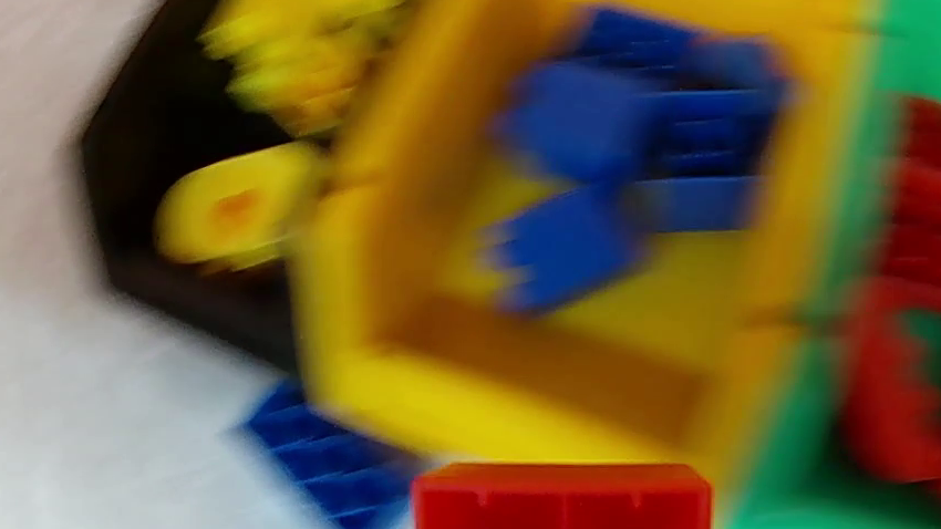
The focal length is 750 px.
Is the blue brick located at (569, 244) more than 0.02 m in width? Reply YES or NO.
YES.

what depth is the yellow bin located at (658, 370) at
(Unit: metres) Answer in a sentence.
As far as I can tell, the yellow bin located at (658, 370) is 0.238 m from the camera.

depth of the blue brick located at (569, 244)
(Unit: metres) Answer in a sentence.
The picture puts the blue brick located at (569, 244) at a depth of 0.238 m.

